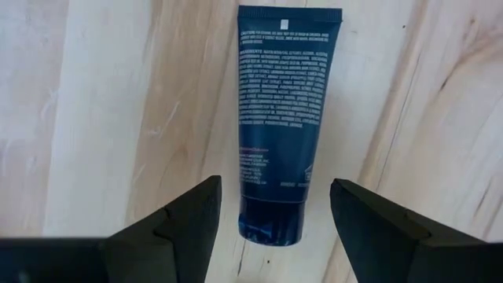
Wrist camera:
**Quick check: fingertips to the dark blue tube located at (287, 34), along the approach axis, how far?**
The axial distance from the jaws to the dark blue tube located at (287, 34) is 0.021 m.

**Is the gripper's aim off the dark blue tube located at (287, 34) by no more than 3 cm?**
nope

